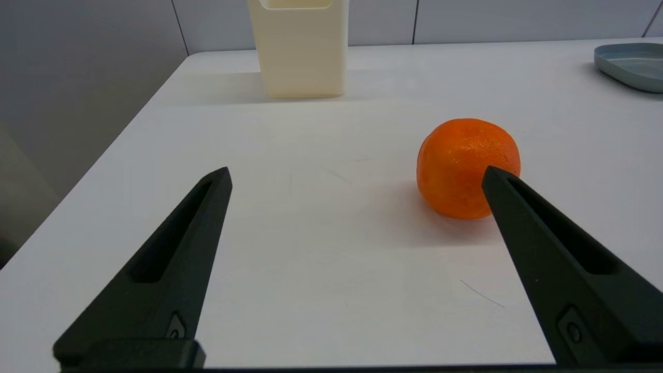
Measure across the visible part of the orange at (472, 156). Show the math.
True size ≈ 7.6 cm
Edge pixels: (433, 209), (496, 125)
Size in the image = √((496 − 433)² + (209 − 125)²) = 105 px
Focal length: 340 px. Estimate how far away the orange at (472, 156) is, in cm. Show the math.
Depth = focal length × true size / size in the image = 340 × 7.6 / 105 = 24.6 cm
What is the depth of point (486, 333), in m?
0.201
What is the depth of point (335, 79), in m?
0.422
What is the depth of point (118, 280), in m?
0.073
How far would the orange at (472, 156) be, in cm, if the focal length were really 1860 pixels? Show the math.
Depth = focal length × true size / size in the image = 1860 × 7.6 / 105 = 134.6 cm
